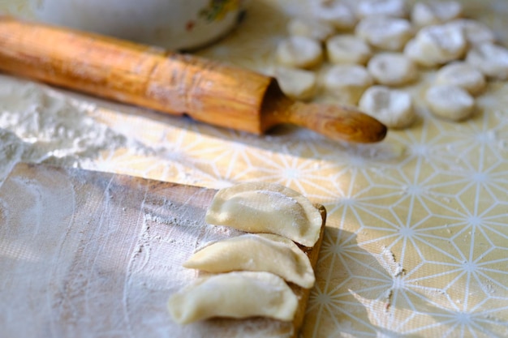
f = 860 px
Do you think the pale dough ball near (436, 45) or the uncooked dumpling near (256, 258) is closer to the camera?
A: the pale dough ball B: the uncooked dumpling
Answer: B
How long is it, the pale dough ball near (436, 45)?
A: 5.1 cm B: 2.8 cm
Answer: A
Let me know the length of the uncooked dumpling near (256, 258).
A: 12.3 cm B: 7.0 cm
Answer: B
